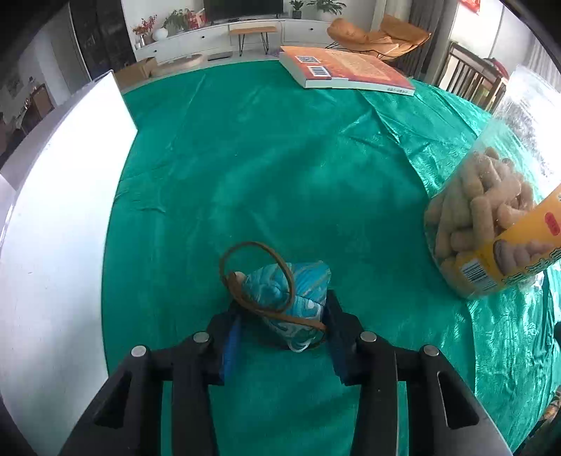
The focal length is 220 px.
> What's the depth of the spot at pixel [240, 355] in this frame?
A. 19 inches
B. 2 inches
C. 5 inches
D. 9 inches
C
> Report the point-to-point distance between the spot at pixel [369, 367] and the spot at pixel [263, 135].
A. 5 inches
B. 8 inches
B
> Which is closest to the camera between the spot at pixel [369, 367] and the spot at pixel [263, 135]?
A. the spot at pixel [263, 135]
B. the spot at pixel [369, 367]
B
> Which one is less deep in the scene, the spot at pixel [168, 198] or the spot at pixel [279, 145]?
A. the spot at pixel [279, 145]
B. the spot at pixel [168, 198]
B
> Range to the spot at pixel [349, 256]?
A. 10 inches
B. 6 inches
B
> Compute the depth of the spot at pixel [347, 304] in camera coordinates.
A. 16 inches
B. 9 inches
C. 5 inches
C
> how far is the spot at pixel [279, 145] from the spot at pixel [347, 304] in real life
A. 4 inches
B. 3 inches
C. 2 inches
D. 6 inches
D
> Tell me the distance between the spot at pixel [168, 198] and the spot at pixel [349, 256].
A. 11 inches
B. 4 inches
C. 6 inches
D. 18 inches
C
